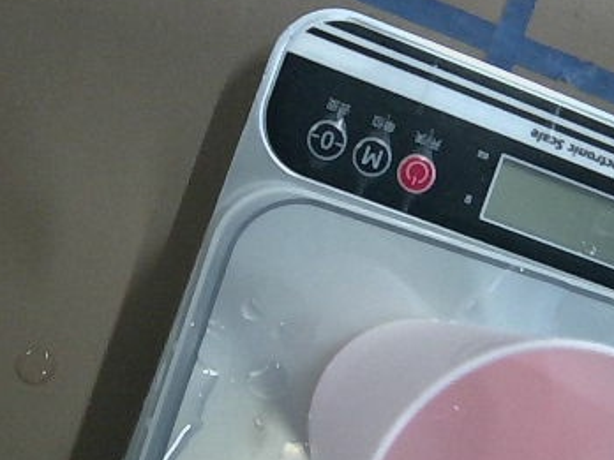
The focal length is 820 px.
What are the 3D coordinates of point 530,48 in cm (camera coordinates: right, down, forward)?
(7.5, -6.1, 27.4)

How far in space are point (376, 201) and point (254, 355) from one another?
0.192 ft

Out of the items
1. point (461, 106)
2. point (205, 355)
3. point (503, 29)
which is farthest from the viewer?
point (503, 29)

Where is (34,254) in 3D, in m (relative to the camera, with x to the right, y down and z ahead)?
(-0.083, 0.008, 0.249)

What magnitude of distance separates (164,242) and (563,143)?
128 mm

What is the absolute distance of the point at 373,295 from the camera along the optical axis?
0.235m

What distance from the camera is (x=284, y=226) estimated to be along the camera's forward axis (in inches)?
9.05

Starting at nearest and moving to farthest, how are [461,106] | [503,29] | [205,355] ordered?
[205,355] → [461,106] → [503,29]

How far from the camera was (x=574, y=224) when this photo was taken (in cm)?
26.0

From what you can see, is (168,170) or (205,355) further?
(168,170)

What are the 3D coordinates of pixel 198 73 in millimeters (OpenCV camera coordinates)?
(-34, -49, 253)

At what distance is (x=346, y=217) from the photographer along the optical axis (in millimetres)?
232

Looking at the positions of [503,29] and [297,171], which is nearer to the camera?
[297,171]

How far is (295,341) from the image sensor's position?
23.2 centimetres

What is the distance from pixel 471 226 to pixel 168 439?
11.0 cm

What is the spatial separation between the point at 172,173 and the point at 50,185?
1.46 inches

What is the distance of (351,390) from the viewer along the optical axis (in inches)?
7.88

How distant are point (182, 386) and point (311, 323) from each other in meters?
0.040

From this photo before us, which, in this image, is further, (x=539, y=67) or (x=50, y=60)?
(x=539, y=67)

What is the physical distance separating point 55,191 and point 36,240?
0.016 metres

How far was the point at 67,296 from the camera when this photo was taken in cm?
25.2

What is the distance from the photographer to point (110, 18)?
247mm

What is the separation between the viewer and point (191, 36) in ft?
0.825
